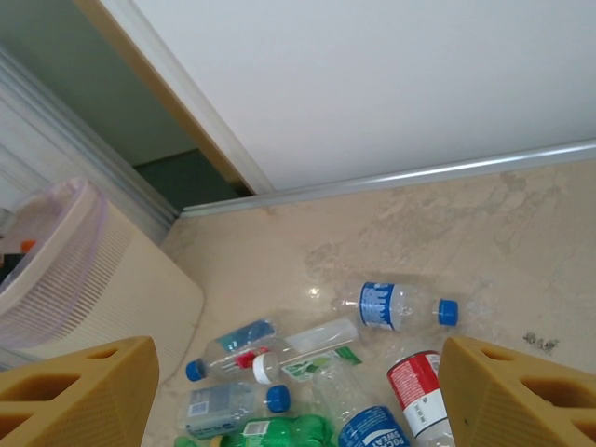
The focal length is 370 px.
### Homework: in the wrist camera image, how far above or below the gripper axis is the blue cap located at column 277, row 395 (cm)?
down 33

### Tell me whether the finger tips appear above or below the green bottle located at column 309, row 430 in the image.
above

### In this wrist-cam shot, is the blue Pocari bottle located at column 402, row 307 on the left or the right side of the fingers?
right

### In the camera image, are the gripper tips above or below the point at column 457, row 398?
above

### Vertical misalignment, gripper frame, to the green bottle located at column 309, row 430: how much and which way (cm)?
down 32

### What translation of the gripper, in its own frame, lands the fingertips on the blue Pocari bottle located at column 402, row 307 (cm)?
right 13 / down 22 / forward 29

